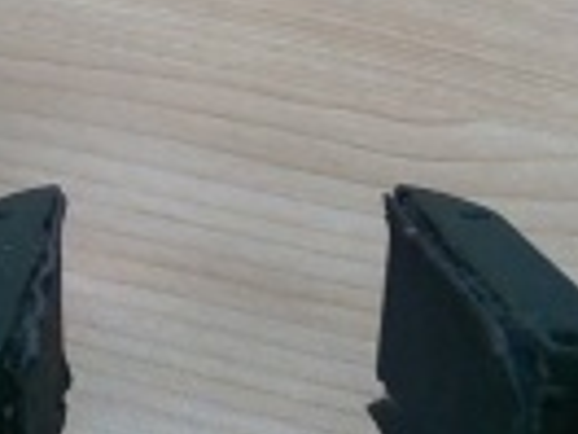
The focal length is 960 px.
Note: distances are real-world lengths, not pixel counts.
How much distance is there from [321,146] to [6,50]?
77 mm

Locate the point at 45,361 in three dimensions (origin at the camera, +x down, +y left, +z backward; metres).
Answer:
(0.013, 0.021, -0.081)

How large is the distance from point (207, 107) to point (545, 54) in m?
0.074

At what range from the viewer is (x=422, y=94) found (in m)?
0.209

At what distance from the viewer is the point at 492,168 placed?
0.646 feet

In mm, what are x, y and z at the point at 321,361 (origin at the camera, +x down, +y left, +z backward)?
(25, -5, -169)

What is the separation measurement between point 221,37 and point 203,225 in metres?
0.054

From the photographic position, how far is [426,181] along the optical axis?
194 mm

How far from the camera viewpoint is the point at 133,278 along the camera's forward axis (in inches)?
6.99

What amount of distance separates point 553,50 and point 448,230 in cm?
13.5

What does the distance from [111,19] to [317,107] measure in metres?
0.056

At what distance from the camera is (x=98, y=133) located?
0.199 m

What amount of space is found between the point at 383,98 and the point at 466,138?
0.064 feet

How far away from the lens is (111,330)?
6.71 inches

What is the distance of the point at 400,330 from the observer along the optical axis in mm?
101

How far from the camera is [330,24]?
22.2 centimetres

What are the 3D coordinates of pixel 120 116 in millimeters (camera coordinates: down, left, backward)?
(-22, 37, -203)

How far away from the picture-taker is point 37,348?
3.08 inches
